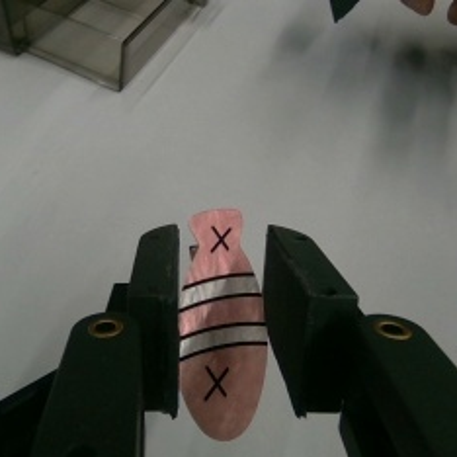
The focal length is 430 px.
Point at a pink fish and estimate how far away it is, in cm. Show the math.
Pixel: (223, 340)
Edge pixels: (223, 209), (223, 440)
Size in the image = 440 - 209 = 231 px
True size: about 5.1 cm
Depth = focal length * true size / size in the image = 430 * 5.1 / 231 = 9.5 cm
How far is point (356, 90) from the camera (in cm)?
27.3
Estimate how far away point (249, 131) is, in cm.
23.8
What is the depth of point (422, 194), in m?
0.23
